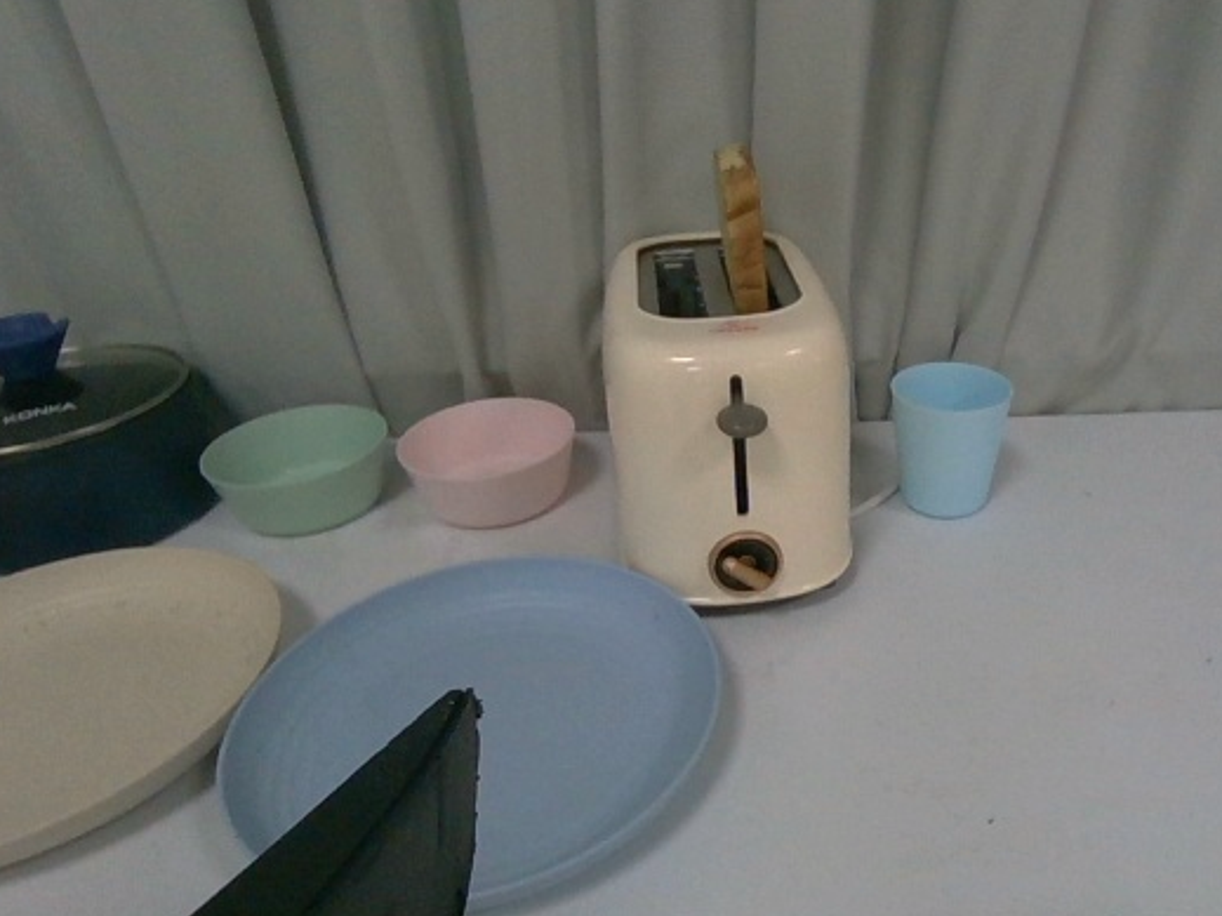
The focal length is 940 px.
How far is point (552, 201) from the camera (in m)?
0.61
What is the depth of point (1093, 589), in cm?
54.9
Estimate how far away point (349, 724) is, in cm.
45.9
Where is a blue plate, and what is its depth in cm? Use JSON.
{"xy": [592, 672], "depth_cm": 48.9}
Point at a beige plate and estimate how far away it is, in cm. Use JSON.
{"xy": [125, 651], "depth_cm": 51.3}
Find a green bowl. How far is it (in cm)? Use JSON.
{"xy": [300, 450], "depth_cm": 67.7}
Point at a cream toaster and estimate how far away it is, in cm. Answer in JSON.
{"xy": [728, 403], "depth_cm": 46.6}
